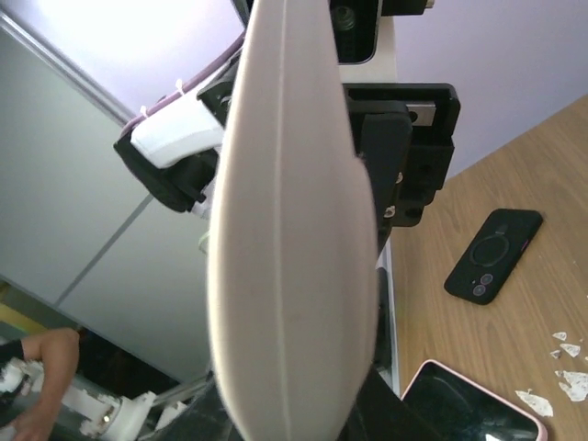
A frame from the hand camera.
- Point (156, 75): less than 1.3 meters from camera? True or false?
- True.
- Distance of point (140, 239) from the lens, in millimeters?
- 1054 millimeters from the camera.
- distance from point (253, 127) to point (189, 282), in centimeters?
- 113.2 centimeters or so.
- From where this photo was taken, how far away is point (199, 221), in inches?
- The camera is 38.4 inches from point (199, 221).
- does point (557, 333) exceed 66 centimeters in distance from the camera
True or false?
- False.
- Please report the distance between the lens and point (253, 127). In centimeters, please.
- About 6.1 centimeters.
